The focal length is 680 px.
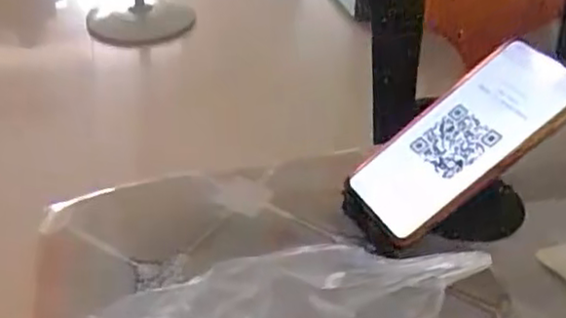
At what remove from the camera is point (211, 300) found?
39.8cm

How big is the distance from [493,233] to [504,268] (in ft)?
0.183

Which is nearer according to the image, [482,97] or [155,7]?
[482,97]

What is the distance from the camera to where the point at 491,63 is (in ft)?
1.656

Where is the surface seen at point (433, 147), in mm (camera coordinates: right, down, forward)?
(104, -7, 497)

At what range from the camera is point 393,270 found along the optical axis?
1.336 ft

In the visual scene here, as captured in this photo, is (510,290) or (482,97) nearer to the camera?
(510,290)

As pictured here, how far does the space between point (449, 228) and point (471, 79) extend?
0.369ft

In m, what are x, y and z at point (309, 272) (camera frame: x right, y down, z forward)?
(0.015, 0.070, 0.417)

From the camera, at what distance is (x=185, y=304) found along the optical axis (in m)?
0.392

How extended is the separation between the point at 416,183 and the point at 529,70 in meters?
0.106

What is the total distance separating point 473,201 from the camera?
0.473 metres

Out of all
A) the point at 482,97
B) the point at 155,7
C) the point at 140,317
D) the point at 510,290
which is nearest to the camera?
the point at 140,317

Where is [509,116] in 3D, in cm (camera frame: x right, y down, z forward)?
(15.0, -2.8, 47.8)

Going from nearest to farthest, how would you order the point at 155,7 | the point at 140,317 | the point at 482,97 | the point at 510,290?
the point at 140,317
the point at 510,290
the point at 482,97
the point at 155,7

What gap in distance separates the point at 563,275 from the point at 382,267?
12.9cm

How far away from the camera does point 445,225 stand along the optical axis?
0.476 m

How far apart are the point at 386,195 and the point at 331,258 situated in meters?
0.091

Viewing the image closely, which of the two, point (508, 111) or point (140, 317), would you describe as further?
point (508, 111)

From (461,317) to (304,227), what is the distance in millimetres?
132

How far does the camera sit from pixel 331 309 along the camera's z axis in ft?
1.341

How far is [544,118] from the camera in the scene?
0.463 m

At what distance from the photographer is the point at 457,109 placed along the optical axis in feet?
1.644
